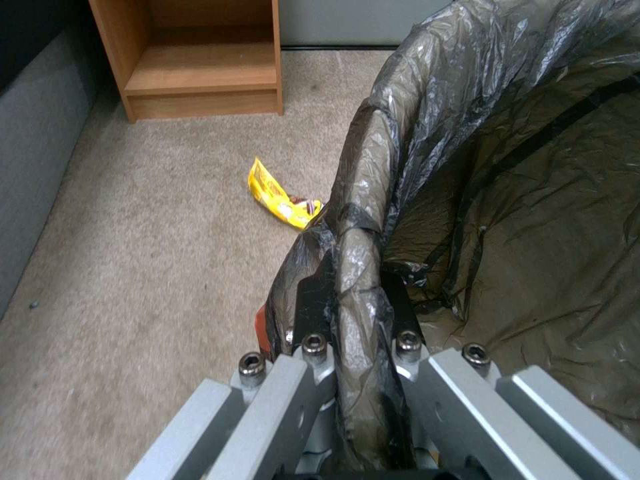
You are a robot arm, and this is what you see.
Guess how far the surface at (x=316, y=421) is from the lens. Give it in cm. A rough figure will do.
Roughly 10 centimetres.

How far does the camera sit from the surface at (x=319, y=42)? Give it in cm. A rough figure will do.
Roughly 101 centimetres.

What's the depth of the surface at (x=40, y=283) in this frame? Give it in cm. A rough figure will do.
Roughly 51 centimetres.

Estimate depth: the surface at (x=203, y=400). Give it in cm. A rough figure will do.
Roughly 8 centimetres.

